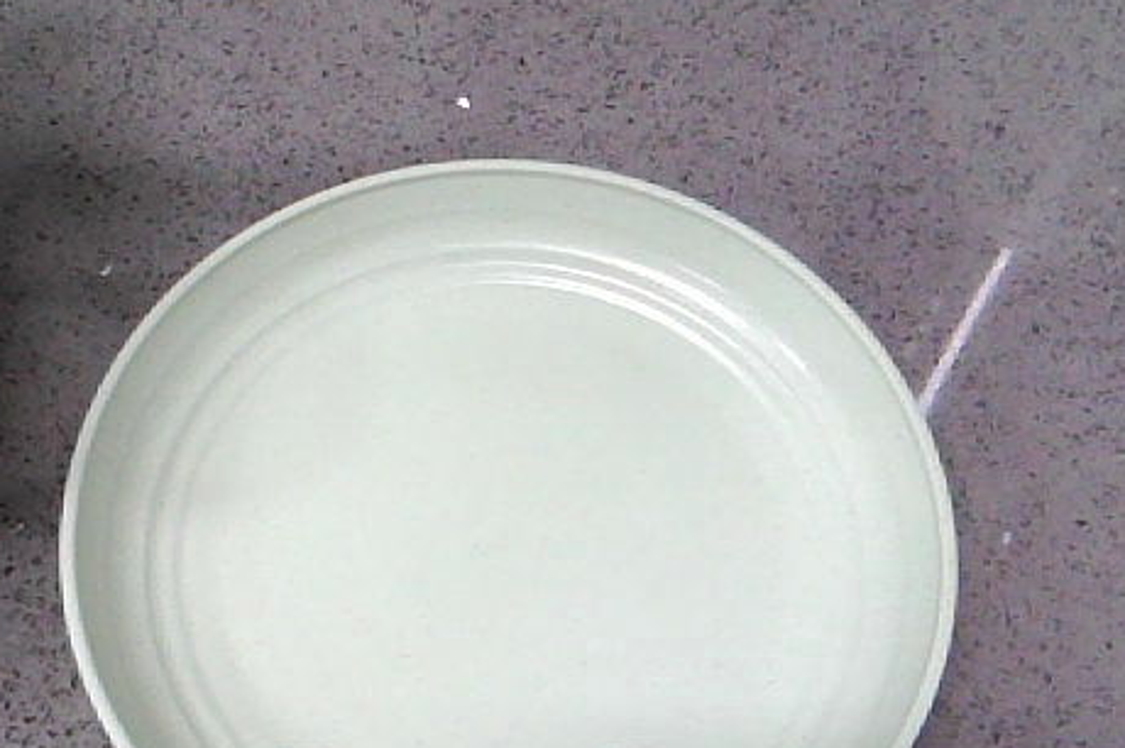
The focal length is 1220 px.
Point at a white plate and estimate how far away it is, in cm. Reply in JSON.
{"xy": [500, 475], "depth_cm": 30.2}
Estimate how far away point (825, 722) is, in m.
0.27
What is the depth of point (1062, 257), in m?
0.34
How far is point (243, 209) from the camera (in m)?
0.35
